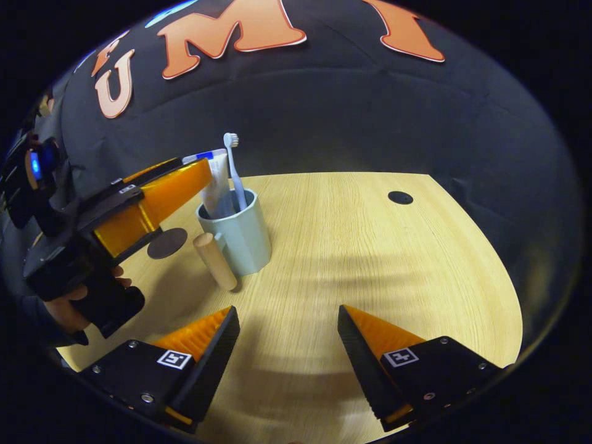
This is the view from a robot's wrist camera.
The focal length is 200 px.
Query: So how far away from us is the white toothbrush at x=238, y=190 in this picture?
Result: Roughly 231 mm.
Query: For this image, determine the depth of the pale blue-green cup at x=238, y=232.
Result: Estimated at 211 mm.
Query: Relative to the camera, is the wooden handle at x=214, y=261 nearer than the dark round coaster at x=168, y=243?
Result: yes
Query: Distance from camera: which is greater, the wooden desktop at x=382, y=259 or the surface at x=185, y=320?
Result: The wooden desktop at x=382, y=259.
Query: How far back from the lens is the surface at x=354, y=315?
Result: About 122 mm.
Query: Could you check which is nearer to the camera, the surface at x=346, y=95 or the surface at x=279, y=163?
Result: The surface at x=346, y=95.
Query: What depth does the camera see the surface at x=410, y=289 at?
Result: Somewhere near 194 mm.
